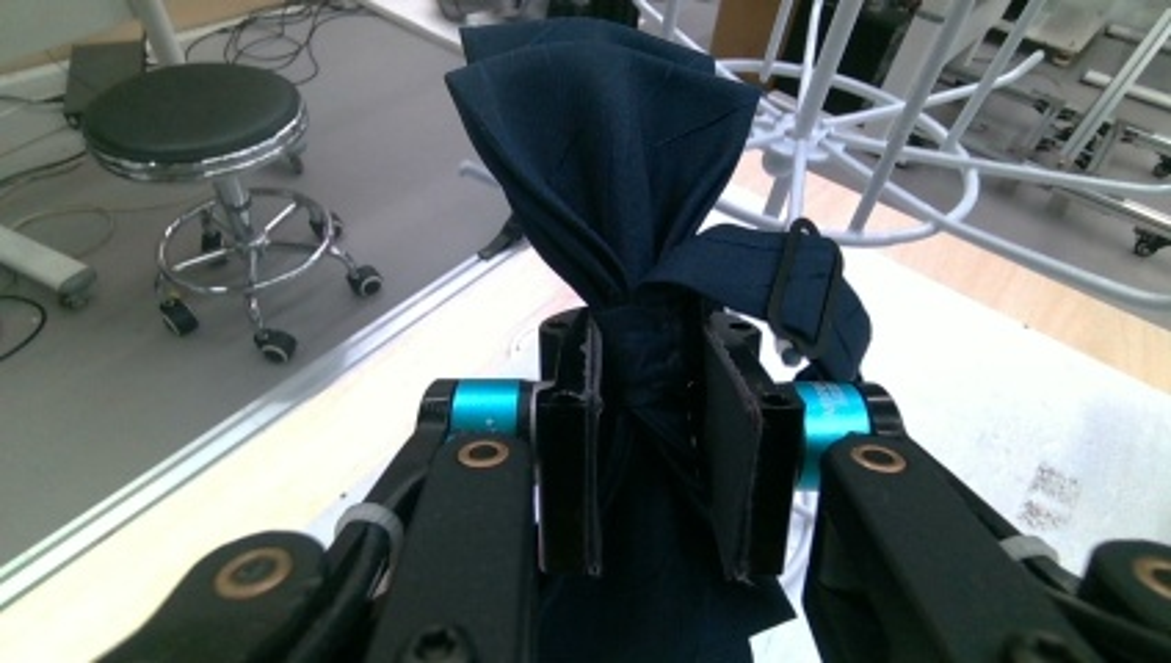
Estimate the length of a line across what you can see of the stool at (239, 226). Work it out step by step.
Real size: about 51.4 cm
Opposite edges: (170, 67), (293, 348)
Size in pixels = sqrt((293 - 170)^2 + (348 - 67)^2) = 307 px
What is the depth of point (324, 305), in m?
1.240
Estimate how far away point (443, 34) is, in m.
2.102
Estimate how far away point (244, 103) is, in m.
0.953
